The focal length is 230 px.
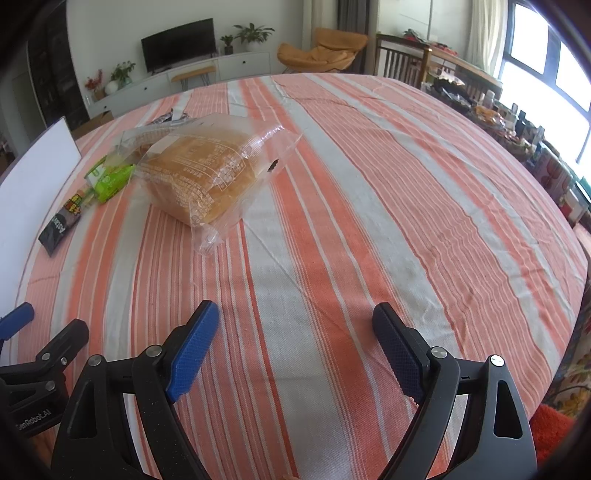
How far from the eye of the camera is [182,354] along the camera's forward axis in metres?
0.070

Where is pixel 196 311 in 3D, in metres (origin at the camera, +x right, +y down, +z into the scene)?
(-0.047, 0.032, 0.100)

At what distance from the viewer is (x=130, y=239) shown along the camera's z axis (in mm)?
154

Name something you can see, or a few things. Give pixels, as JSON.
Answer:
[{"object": "black packet", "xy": [61, 225]}, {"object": "cluttered sideboard", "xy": [517, 122]}]

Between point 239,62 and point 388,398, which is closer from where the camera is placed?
point 388,398

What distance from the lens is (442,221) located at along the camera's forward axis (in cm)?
16.2

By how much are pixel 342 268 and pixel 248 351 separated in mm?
74

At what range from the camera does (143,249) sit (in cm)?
14.9

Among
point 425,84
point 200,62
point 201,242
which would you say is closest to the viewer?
point 201,242

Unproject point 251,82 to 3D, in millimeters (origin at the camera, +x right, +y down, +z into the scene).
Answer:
(-95, -369, 421)

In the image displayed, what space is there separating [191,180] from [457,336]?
0.608 feet

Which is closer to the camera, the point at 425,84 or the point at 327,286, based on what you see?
the point at 327,286

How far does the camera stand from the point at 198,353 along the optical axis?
86mm

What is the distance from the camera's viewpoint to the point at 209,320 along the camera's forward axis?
0.338 ft

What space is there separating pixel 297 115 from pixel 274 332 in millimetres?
280

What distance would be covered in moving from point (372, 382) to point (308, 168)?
177mm

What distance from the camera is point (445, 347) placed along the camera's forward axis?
103 mm

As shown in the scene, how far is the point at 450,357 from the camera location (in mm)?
60
